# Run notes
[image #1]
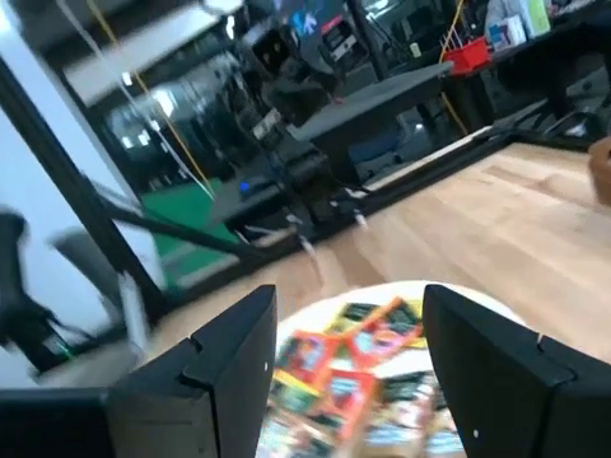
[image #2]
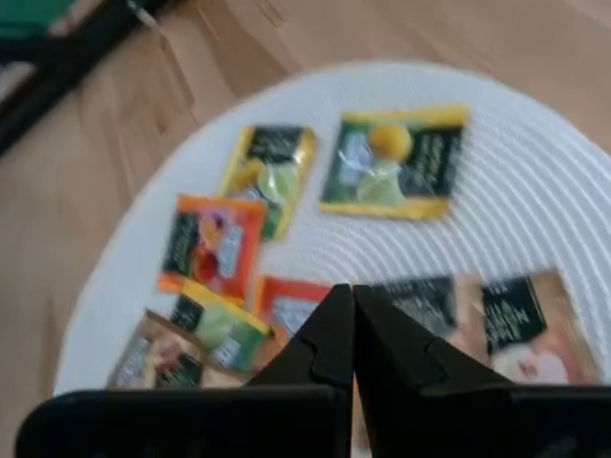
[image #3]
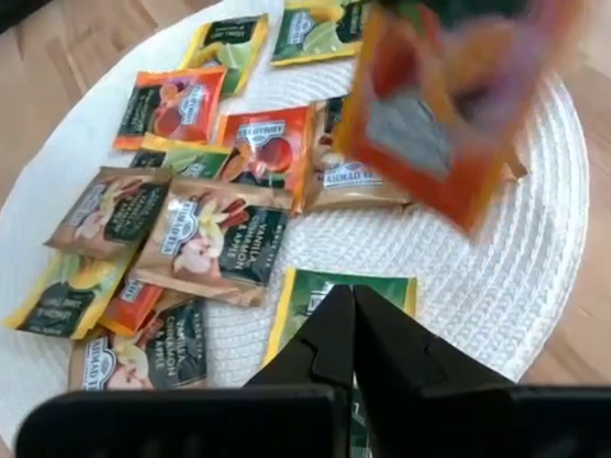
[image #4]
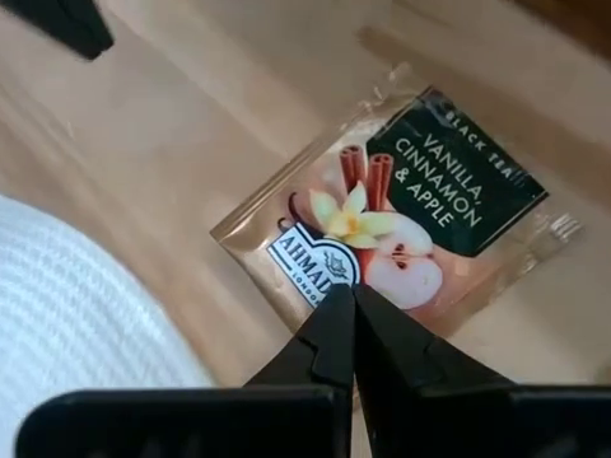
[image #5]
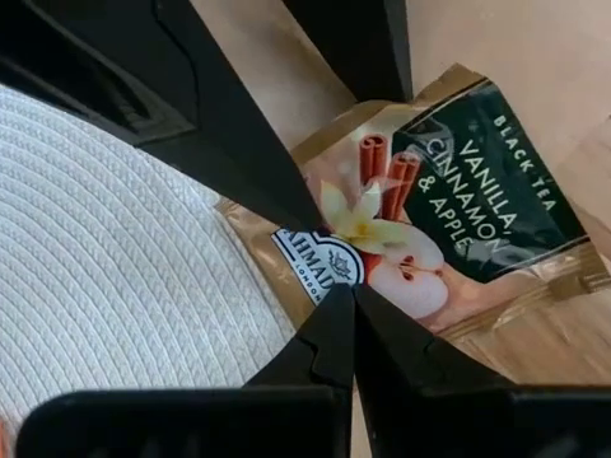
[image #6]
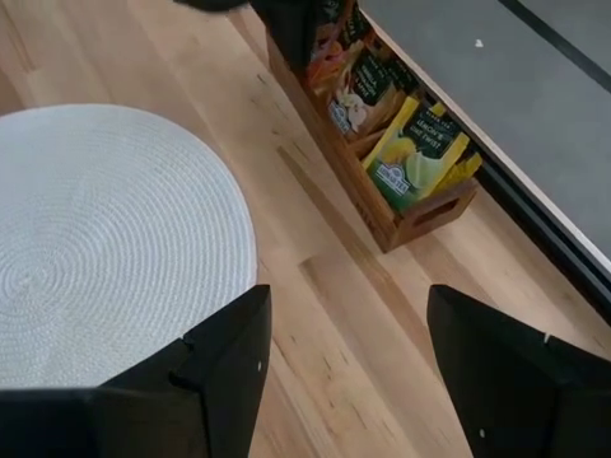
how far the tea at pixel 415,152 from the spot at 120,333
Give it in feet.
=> 0.9 feet.
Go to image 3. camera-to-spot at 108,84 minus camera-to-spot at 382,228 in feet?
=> 0.5 feet.
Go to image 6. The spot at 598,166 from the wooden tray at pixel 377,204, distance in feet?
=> 4.5 feet.
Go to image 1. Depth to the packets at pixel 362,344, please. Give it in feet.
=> 1.3 feet.
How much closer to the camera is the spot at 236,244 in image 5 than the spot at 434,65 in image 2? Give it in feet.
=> 0.5 feet.
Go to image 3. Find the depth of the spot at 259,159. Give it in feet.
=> 0.8 feet.
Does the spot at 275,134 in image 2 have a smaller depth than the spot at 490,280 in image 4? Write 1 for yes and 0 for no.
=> 0
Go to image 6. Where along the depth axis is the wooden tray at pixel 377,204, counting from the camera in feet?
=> 1.1 feet.
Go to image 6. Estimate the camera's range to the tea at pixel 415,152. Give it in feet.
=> 1.0 feet.
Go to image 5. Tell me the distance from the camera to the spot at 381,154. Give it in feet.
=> 0.3 feet.
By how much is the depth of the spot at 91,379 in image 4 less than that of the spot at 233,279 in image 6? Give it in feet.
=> 0.8 feet.
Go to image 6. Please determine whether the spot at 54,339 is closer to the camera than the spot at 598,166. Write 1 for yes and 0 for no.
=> 1
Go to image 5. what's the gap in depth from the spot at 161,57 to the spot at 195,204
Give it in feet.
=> 0.1 feet.
